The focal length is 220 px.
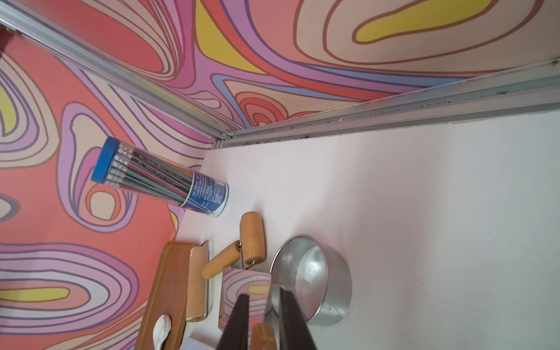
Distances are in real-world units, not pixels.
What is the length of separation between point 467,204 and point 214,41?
0.299m

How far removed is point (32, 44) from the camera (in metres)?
0.400

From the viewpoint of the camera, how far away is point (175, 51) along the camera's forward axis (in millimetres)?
325

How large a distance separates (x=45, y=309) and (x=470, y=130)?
0.746 metres

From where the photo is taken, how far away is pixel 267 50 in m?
0.260

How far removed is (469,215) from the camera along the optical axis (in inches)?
6.13

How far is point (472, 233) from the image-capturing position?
15.1 cm

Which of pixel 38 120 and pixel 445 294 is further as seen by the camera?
pixel 38 120

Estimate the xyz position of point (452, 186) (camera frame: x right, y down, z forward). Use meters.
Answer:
(0.127, 0.008, 0.169)

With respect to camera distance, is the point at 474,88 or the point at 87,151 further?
the point at 87,151

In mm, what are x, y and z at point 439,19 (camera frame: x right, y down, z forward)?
(121, -110, 177)

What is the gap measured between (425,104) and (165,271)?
0.585m

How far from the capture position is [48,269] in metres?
0.431

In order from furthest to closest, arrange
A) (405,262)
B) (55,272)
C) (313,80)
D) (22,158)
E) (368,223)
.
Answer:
(55,272), (22,158), (313,80), (368,223), (405,262)

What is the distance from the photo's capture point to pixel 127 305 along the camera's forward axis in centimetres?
51.7

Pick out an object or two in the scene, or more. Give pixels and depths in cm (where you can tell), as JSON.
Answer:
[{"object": "wooden roller", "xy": [252, 236], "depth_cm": 28.7}, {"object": "metal scraper", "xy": [242, 289]}, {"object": "metal ring cutter", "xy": [317, 279]}]

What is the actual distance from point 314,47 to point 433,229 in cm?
19.2

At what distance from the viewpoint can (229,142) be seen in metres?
0.568
